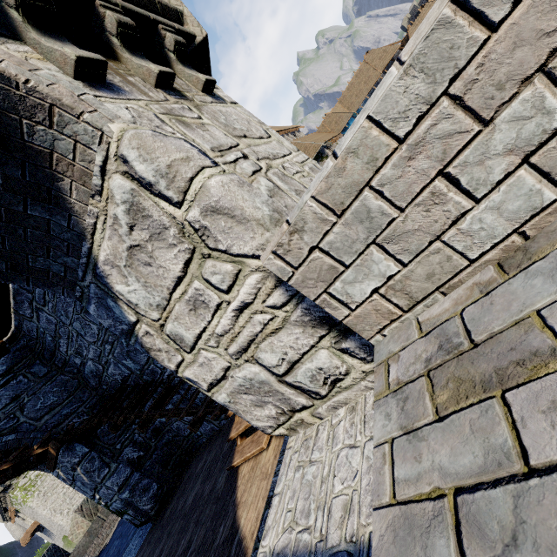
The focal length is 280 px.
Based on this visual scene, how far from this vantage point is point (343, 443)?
2.39 metres

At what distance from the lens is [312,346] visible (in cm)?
244

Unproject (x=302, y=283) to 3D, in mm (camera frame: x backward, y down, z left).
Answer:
(-1920, 33, -165)

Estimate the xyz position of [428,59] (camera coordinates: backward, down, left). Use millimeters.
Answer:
(-1175, -923, -633)

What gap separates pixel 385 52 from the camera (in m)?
37.0

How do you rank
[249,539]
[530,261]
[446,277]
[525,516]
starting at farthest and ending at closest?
1. [249,539]
2. [446,277]
3. [530,261]
4. [525,516]

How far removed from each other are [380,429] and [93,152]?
8.74ft

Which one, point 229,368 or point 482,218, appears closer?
point 482,218

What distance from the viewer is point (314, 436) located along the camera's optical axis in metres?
2.88

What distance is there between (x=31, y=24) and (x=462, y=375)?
3828 millimetres

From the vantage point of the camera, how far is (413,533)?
3.22 feet

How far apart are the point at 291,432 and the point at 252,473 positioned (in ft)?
3.09

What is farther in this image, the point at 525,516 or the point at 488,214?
the point at 488,214

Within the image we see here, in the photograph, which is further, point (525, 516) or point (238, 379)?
point (238, 379)

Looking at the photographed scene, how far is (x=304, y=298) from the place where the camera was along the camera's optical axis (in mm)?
2205

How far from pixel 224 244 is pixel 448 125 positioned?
1.57 m

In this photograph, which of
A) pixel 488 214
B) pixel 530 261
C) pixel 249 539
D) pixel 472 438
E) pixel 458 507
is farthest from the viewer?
pixel 249 539

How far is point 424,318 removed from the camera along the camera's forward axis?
1.72 meters

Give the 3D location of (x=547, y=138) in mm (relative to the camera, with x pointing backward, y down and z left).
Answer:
(-1188, -596, -1149)

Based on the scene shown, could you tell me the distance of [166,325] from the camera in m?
2.89

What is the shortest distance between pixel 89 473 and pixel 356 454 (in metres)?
7.47

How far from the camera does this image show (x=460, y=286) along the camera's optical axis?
5.27 feet

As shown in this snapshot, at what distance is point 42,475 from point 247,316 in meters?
43.4
